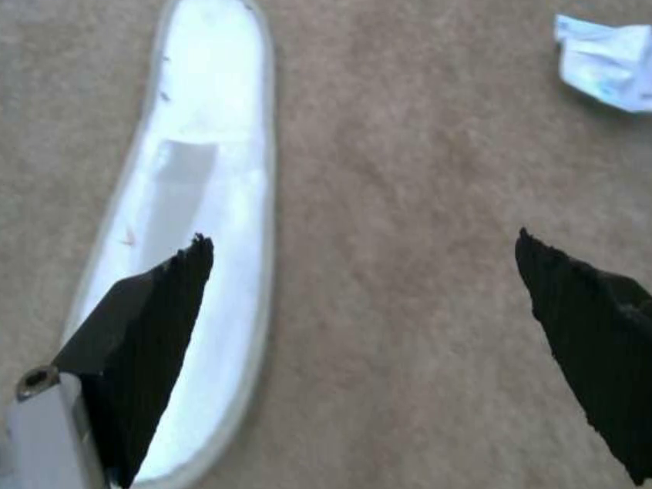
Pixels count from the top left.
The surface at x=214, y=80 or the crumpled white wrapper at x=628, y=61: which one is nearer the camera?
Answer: The surface at x=214, y=80 is the nearer one.
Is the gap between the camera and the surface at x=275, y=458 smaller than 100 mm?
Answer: no
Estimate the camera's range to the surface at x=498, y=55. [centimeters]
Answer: I'd estimate 33.0 cm.
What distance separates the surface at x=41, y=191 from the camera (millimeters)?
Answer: Estimated at 244 mm.
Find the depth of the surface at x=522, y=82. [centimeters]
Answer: Depth: 32.6 cm.
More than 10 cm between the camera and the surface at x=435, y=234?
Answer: yes
